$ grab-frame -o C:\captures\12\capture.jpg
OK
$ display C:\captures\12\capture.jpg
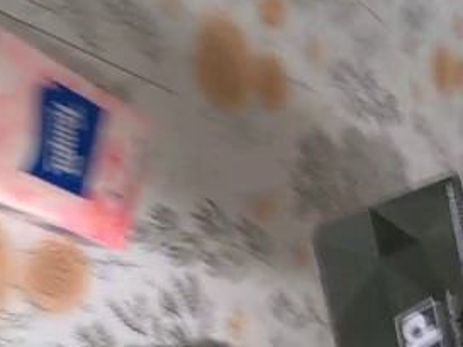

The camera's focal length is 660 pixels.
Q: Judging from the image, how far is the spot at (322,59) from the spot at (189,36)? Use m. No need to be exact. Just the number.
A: 0.12
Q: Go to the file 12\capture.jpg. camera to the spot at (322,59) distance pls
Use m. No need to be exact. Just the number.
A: 0.41
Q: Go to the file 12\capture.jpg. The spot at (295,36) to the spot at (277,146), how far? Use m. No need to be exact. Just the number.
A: 0.07
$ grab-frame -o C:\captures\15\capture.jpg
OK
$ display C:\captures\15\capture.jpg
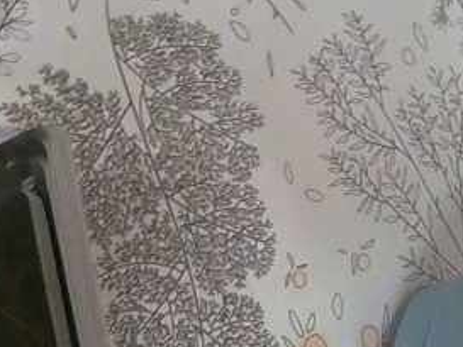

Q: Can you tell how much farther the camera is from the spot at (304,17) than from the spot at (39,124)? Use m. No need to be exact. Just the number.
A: 0.06
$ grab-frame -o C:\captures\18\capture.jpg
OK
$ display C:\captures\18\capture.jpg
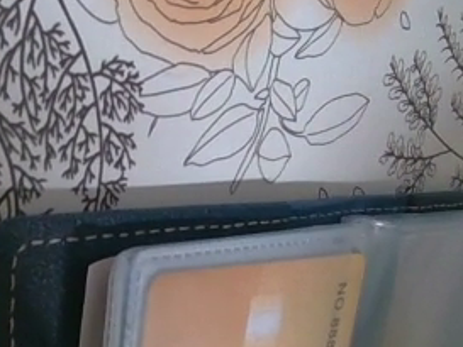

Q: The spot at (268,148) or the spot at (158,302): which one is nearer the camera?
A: spot at (158,302)
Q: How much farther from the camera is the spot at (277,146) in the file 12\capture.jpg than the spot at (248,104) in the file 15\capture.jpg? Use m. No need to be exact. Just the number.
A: 0.14
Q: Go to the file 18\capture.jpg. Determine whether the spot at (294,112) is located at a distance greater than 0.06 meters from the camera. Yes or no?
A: yes
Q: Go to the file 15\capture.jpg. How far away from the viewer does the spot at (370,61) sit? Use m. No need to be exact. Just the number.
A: 0.26
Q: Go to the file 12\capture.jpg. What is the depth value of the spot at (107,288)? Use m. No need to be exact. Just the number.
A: 0.26
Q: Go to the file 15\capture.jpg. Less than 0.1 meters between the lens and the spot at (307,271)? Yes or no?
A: no
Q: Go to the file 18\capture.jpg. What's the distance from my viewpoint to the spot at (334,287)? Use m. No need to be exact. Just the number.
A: 0.13
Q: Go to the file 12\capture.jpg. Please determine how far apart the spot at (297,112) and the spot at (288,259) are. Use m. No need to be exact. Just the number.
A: 0.08
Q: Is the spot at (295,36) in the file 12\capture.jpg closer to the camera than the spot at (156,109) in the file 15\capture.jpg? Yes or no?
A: no
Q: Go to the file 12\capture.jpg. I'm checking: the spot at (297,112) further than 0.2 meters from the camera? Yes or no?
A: yes
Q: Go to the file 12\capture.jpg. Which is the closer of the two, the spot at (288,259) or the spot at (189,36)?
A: spot at (189,36)
